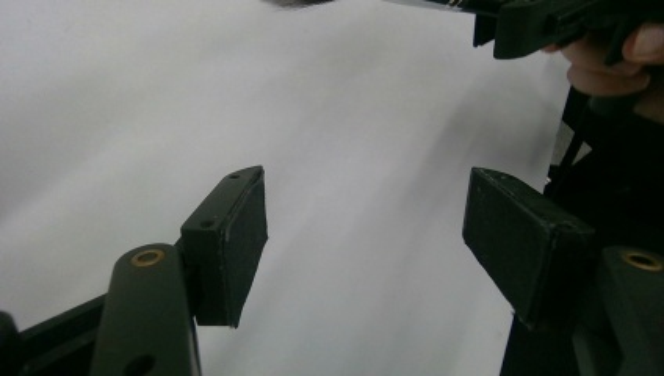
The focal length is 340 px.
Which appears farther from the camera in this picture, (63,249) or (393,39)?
(393,39)

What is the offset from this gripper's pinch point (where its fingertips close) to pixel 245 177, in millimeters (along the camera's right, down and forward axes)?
(-34, -5, -17)

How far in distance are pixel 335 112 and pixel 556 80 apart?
0.283 meters

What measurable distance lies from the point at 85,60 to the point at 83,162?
2.49 inches

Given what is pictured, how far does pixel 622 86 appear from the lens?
19.4 centimetres

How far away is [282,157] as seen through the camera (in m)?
0.209

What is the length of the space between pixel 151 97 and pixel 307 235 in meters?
0.119

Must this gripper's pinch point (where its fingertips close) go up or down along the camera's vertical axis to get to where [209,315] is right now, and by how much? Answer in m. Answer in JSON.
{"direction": "down", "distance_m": 0.026}

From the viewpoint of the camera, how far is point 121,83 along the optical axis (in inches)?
7.45

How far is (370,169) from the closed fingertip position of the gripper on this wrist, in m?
0.121

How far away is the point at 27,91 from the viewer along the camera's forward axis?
0.169 metres

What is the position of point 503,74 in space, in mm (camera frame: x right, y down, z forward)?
(170, -113, 336)

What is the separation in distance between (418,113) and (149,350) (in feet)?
0.839

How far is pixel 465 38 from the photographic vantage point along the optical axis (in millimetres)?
337

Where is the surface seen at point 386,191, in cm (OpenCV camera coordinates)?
(3.6, 0.2, 22.8)

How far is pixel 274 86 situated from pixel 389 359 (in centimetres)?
18.1

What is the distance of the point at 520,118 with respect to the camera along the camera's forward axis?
318mm

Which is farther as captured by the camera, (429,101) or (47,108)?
(429,101)

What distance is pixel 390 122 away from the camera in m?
0.255

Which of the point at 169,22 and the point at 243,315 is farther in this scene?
the point at 169,22

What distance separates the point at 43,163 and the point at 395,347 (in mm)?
201

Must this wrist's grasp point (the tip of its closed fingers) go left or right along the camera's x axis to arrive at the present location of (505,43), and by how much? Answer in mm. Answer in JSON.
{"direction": "right", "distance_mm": 62}

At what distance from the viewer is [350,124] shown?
240mm

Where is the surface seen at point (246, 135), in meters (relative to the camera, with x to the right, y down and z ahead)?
(-0.052, -0.032, 0.206)

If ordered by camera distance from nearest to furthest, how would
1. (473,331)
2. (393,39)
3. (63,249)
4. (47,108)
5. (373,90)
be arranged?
(63,249)
(47,108)
(473,331)
(373,90)
(393,39)

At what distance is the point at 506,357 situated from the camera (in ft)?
0.700

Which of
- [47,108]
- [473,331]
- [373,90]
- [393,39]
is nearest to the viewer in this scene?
[47,108]
